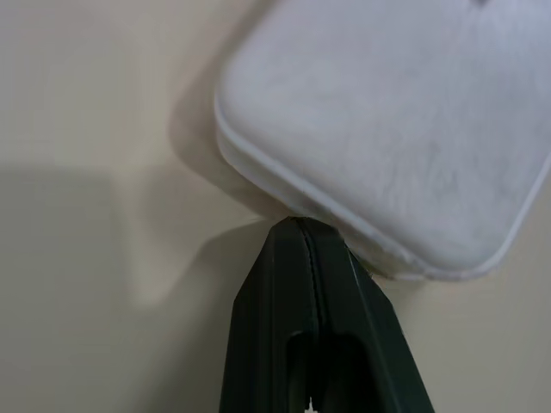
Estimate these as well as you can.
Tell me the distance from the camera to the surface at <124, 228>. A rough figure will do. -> 9 cm.
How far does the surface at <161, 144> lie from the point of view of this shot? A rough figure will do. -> 9 cm.
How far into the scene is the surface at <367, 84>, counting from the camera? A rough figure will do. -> 8 cm.
